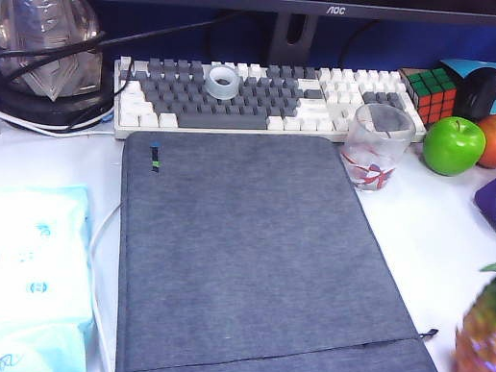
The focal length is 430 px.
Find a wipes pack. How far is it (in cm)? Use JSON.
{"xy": [20, 298], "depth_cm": 34.1}
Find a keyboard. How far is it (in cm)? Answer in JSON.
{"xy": [279, 100], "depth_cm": 61.3}
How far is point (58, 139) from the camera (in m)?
0.545
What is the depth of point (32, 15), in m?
0.480
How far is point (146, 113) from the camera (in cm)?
55.3
